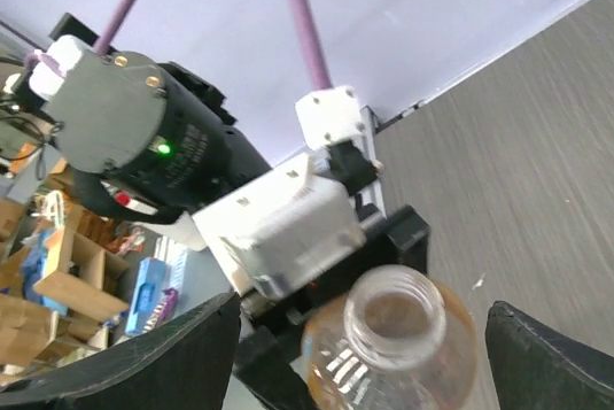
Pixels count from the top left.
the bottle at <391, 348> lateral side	right
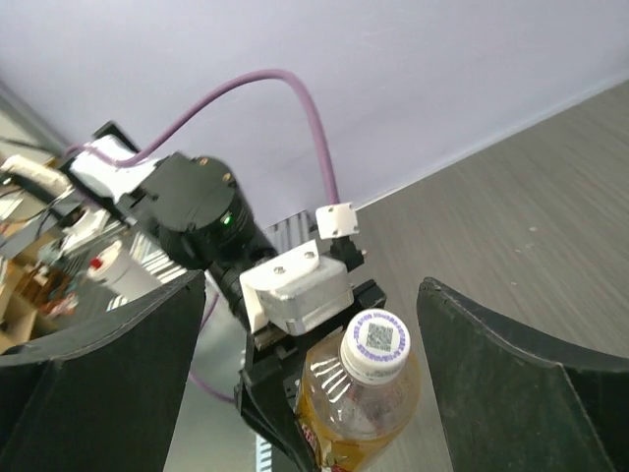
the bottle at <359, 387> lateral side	right
